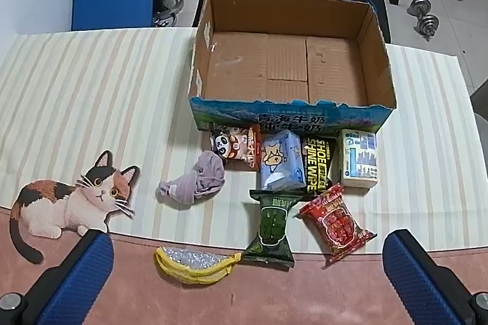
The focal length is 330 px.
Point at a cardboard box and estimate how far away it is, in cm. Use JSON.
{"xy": [299, 63], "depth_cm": 63.9}
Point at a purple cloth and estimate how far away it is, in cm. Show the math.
Pixel: (205, 178)
Endpoints: (172, 198), (222, 163)
Size in pixels = √((222 - 172)² + (198 - 163)²) = 61 px
Actual size ≈ 9.7 cm
Depth = focal length · actual size / size in pixels = 330 · 9.7 / 61 = 52.5 cm
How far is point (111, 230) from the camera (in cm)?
49.6
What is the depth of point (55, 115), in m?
0.592
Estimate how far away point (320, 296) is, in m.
0.457
